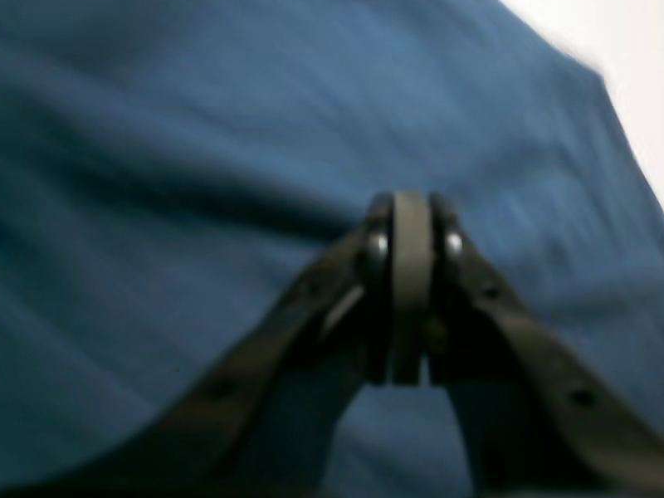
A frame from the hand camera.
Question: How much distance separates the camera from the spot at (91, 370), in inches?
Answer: 7in

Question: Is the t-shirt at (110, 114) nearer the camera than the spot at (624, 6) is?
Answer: yes

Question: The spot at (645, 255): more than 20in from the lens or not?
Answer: no

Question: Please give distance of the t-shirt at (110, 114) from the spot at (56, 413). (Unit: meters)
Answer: 0.11m

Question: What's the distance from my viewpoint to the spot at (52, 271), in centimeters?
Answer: 18cm

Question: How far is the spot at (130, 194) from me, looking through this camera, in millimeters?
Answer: 194mm

